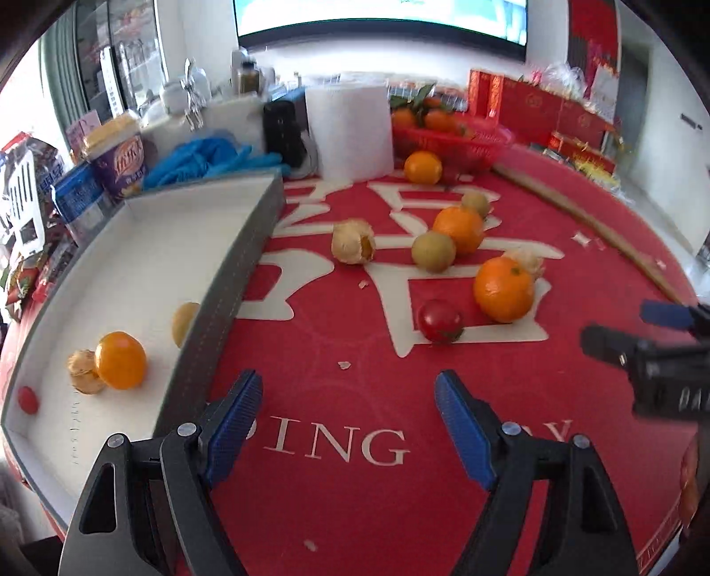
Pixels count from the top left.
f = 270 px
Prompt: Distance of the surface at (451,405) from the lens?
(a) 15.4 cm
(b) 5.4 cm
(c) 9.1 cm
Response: (c) 9.1 cm

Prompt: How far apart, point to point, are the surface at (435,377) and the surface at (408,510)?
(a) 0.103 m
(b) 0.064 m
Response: (b) 0.064 m

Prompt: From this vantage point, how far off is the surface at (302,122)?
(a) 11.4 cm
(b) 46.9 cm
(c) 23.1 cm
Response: (c) 23.1 cm

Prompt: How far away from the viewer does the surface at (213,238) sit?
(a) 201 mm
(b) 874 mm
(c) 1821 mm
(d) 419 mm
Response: (a) 201 mm

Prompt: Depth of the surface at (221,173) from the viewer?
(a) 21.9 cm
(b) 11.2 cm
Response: (a) 21.9 cm

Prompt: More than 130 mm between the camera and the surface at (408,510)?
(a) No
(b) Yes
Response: (a) No

